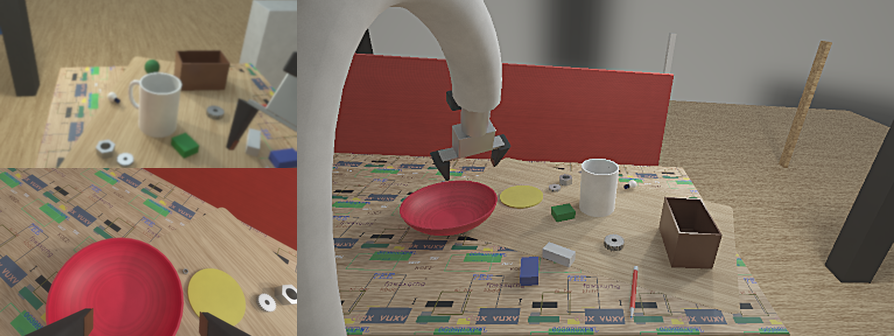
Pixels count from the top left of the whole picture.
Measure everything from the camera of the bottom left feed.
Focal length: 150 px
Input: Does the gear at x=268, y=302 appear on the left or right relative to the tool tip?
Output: Right.
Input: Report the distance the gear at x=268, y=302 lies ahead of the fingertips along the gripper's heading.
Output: Approximately 0.143 meters.
